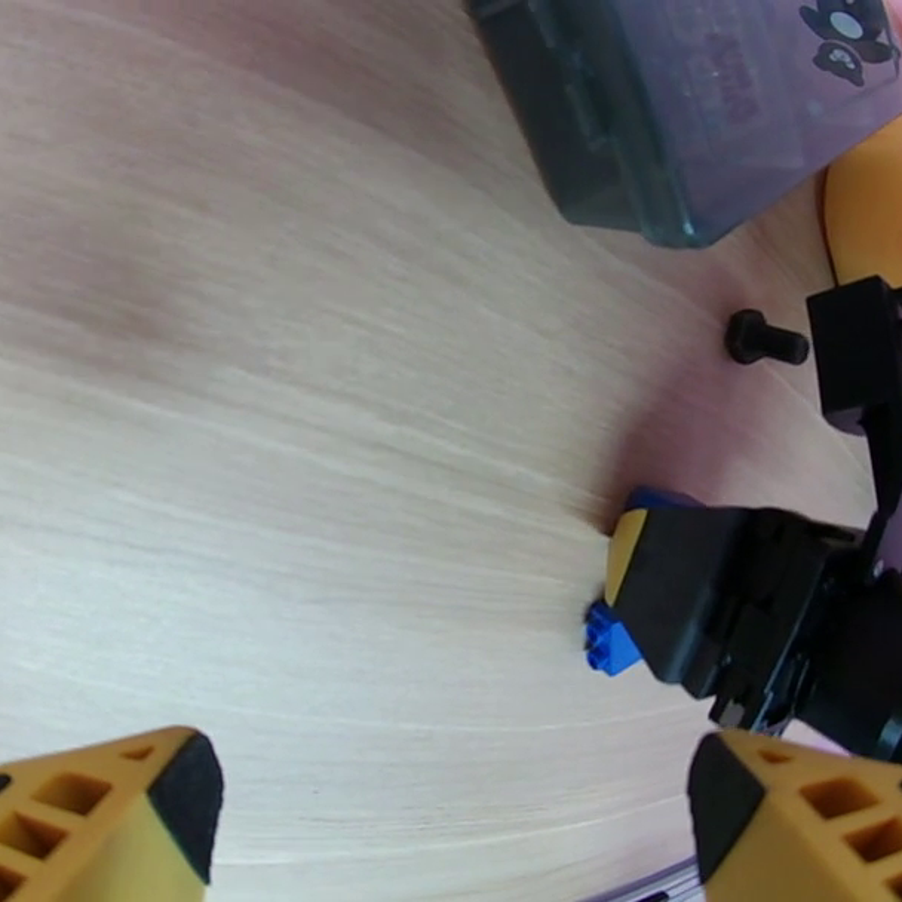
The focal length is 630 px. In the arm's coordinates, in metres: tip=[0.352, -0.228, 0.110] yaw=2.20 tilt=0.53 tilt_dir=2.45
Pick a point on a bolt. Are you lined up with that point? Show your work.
Bolt: pixel (751, 340)
Going straight down, the gripper lands at: (279, 526)
Error right in the image ~ 0.189 m
Error up in the image ~ 0.046 m
Image right, in the arm's axes = (cos(yaw), sin(yaw)) = (cos(2.20), sin(2.20)) = (-0.589, 0.808)
Image up, in the arm's axes = (-sin(yaw), cos(yaw)) = (-0.808, -0.589)
Move = error right * image right + error up * image up = 0.189 * (-0.589, 0.808) + 0.046 * (-0.808, -0.589) = (-0.148, 0.126) m
Goal = tip + move = (0.352, -0.228) + (-0.148, 0.126) = (0.204, -0.102) m
Length of the move = sqrt((-0.148)**2 + 0.126**2) = 0.194 m
Lined up (within 0.02 m)? 0.194 >= 0.02, so no
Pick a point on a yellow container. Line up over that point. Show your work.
Yellow container: pixel (887, 186)
Going straight down, the gripper lands at: (279, 526)
Error right in the image ~ 0.254 m
Error up in the image ~ 0.126 m
Image right, in the arm's axes = (cos(yaw), sin(yaw)) = (cos(2.20), sin(2.20)) = (-0.589, 0.808)
Image up, in the arm's axes = (-sin(yaw), cos(yaw)) = (-0.808, -0.589)
Move = error right * image right + error up * image up = 0.254 * (-0.589, 0.808) + 0.126 * (-0.808, -0.589) = (-0.251, 0.131) m
Goal = tip + move = (0.352, -0.228) + (-0.251, 0.131) = (0.101, -0.097) m
Length of the move = sqrt((-0.251)**2 + 0.131**2) = 0.283 m
Lined up to begin with (within 0.02 m)? 0.283 >= 0.02, so no
